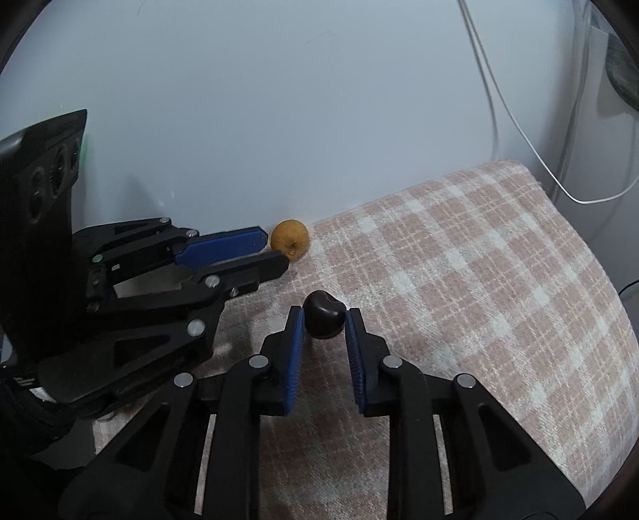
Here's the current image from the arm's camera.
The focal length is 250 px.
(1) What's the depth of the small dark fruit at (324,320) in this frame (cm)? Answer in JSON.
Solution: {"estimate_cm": 11.9}
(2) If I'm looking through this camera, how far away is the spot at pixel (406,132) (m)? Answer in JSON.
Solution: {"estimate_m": 0.149}
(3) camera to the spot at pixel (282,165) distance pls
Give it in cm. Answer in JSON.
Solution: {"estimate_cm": 14.6}
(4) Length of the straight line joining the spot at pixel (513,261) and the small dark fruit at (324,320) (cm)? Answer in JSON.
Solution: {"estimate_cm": 12.2}
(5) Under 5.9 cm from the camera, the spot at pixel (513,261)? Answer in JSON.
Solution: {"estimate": false}
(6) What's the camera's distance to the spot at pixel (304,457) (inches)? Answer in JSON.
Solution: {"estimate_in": 3.5}
